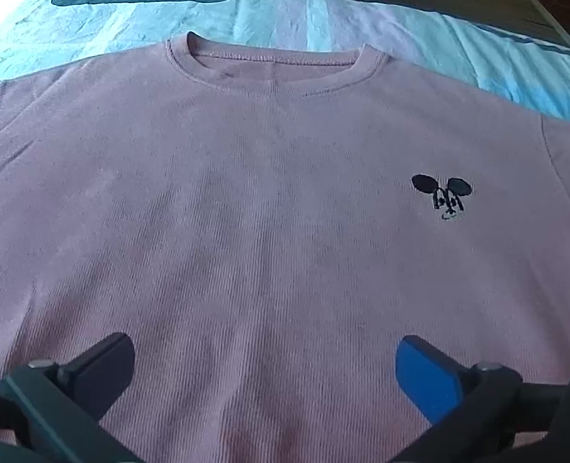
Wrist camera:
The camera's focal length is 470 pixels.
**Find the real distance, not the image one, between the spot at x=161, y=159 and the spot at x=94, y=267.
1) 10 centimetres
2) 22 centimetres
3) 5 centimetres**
1)

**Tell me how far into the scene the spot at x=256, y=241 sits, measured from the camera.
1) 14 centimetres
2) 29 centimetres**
2)

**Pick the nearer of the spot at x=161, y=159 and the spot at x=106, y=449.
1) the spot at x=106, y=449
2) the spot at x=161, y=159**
1)

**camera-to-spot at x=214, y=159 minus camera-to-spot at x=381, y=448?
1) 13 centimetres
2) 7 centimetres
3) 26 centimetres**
1)

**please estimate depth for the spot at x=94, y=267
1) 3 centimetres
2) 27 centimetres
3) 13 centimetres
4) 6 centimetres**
2)

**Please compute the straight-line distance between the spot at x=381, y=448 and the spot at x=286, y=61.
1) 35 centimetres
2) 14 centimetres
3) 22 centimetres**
1)

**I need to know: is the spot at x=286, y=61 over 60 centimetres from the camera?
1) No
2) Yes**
1)

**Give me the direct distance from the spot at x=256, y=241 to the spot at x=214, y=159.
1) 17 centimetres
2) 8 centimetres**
2)

